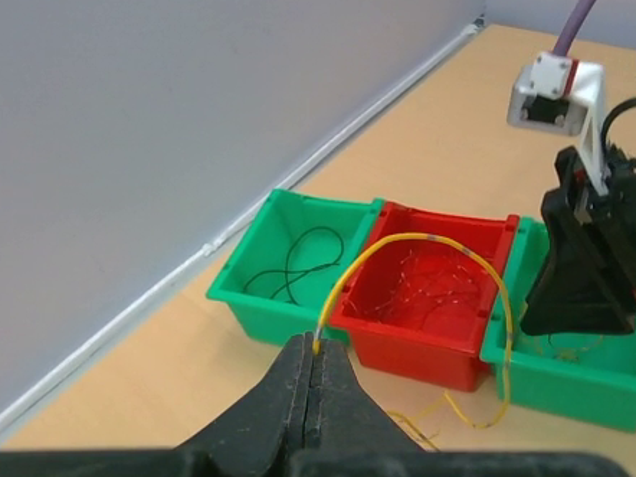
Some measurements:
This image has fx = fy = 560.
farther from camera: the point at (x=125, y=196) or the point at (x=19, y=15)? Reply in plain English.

I think the point at (x=125, y=196).

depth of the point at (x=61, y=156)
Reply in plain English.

Approximately 51.5cm.

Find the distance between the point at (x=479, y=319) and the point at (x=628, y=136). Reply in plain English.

They're about 34.1cm apart.

